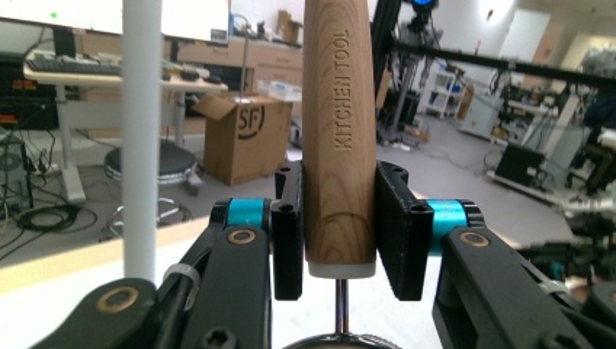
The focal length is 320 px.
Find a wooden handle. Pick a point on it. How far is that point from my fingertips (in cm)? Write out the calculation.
Where the fingertips would meet: pixel (335, 195), depth ≈ 11.4 cm
Wooden handle: pixel (339, 131), depth ≈ 8.4 cm
Ahead = object depth − fingertip depth = 8.4 − 11.4 = -3.0 cm
Right of the fingertips ≈ -0.1 cm
Down from the fingertips ≈ -1.9 cm
Total distance = √(ahead² + right² + down²) = √((-3.0)² + (-0.1)² + (-1.9)²) = 3.6 cm
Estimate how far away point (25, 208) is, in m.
1.45
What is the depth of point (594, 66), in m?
2.77
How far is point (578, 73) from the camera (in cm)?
100.5
